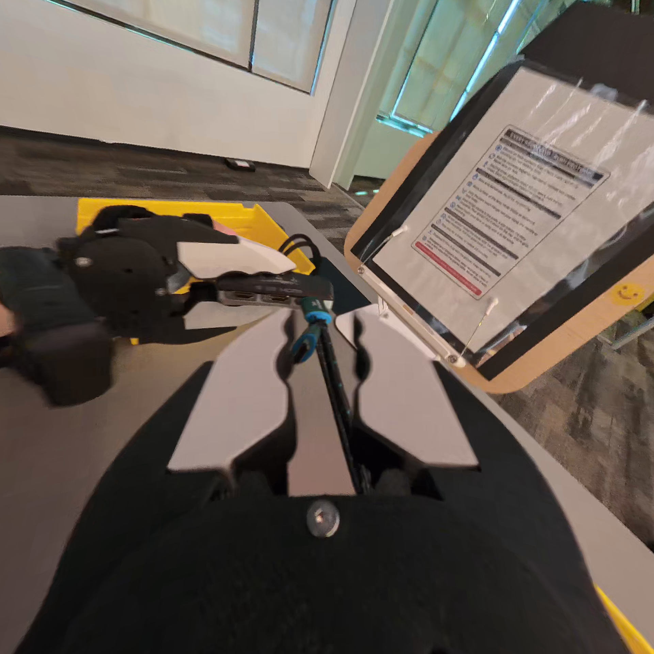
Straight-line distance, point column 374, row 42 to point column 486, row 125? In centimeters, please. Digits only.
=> 319.3
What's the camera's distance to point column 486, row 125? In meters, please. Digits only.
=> 0.350
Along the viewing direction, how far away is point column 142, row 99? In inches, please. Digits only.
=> 83.1
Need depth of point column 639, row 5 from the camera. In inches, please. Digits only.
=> 131.6
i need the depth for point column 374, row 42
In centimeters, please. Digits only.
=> 250.4
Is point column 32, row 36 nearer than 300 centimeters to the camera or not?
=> yes
